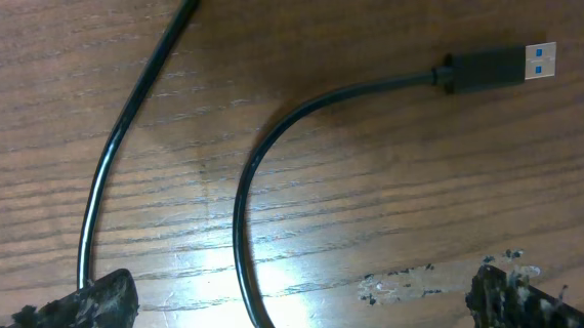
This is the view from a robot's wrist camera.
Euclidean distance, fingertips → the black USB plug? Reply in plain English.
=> From the fingertips, the distance to the black USB plug comes to 11.2 cm.
